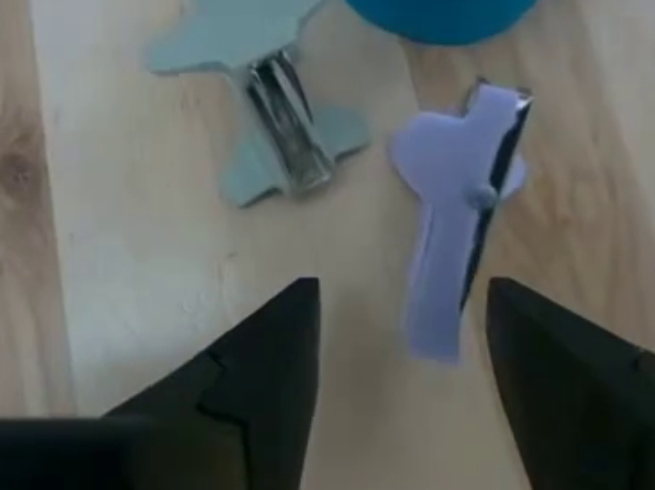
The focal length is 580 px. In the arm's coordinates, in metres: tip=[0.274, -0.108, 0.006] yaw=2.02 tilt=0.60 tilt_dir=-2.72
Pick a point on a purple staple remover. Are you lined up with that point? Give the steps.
Purple staple remover: at (459, 222)
Going straight down, the gripper lands at: (408, 301)
Gap right in the picture ≈ 0.007 m
Gap up in the picture ≈ 0.013 m
Picture right, in the arm's axes = (cos(yaw), sin(yaw)) = (cos(2.02), sin(2.02)) = (-0.434, 0.901)
Picture up, in the arm's axes = (-sin(yaw), cos(yaw)) = (-0.901, -0.434)
Move = gap right · picture right + gap up · picture up = 0.007 · (-0.434, 0.901) + 0.013 · (-0.901, -0.434) = (-0.015, 0.001) m
Target = tip + move = (0.274, -0.108) + (-0.015, 0.001) = (0.259, -0.107) m
Distance to move = √((-0.015)² + 0.001²) = 0.015 m
Lined up (within 0.02 m)? 0.015 < 0.02, so yes
